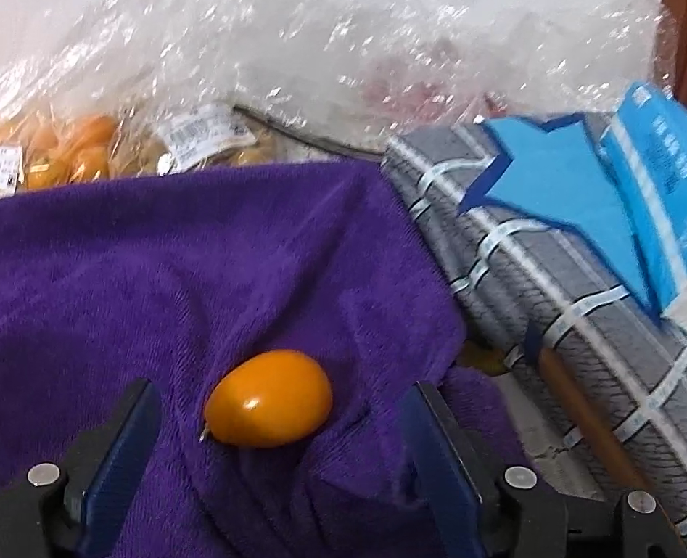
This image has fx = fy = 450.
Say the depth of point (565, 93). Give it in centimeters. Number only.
30.9

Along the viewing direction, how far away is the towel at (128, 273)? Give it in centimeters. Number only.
19.8

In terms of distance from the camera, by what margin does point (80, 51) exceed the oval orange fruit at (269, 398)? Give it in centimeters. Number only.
13.1

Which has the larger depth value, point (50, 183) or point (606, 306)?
point (50, 183)

